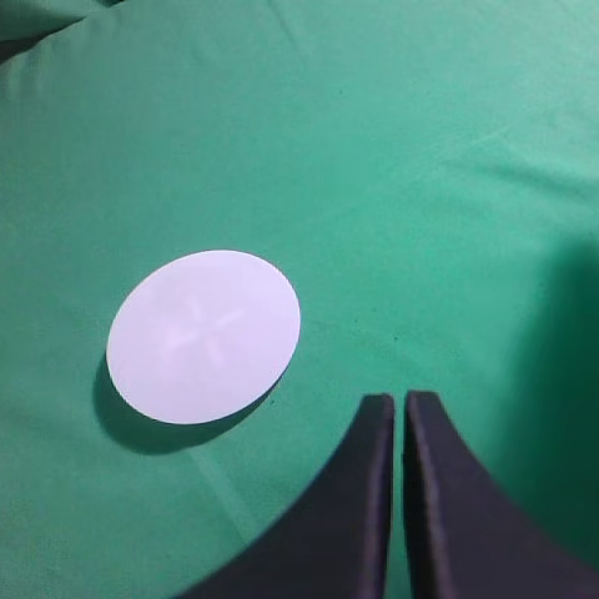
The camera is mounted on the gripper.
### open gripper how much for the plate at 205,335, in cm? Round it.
about 12 cm

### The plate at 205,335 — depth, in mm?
about 382 mm

